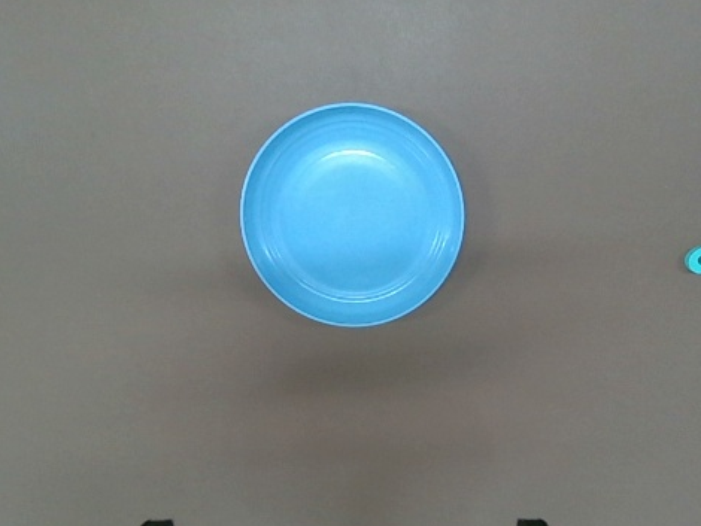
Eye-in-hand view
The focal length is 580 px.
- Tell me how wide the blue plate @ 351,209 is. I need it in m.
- 0.196 m
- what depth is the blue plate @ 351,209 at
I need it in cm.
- That's 52.4 cm.
